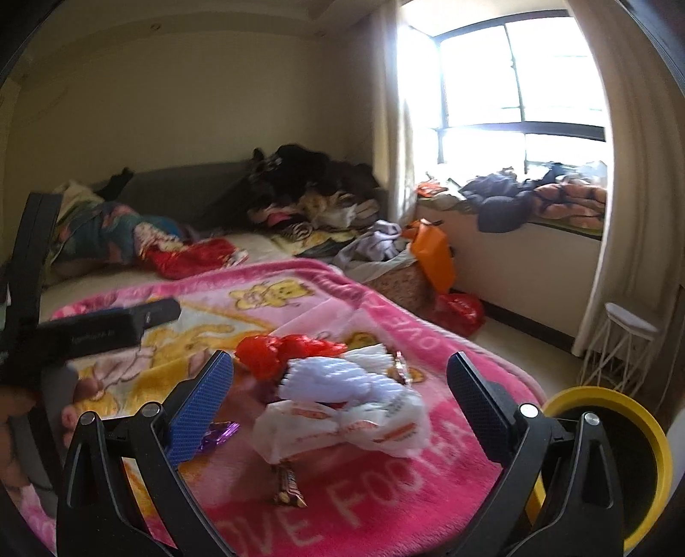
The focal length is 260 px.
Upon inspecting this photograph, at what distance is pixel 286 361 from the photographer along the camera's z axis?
287 mm

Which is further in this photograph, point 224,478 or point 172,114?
point 172,114

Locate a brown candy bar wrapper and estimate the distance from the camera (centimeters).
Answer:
[289,486], 16.2 centimeters

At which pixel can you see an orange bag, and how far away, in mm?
[433, 255], 1478 mm

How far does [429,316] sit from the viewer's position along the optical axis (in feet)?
5.013

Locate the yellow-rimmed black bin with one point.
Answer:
[617,454]

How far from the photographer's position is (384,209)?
1913 mm

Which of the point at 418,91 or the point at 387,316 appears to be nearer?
the point at 387,316

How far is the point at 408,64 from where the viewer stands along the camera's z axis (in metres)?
1.511

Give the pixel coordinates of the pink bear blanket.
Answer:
(385,506)

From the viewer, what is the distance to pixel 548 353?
1060 mm

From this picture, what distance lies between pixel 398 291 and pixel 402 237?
1.231 feet

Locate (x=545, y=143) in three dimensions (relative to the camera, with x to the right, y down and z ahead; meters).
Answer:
(1.623, -1.094, 1.388)

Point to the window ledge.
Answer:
[546,246]

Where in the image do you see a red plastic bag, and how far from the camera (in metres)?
(274,349), 0.281 metres

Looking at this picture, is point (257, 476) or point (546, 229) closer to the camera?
point (257, 476)

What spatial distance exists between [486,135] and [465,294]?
4.934ft

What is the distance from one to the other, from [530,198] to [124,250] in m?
2.097

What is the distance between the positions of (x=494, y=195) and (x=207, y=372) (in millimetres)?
1685

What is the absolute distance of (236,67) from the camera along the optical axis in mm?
1788

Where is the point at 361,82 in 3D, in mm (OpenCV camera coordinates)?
(205, -2013, 2101)

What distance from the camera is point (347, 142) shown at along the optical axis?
2492 mm

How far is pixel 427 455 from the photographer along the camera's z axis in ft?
0.723
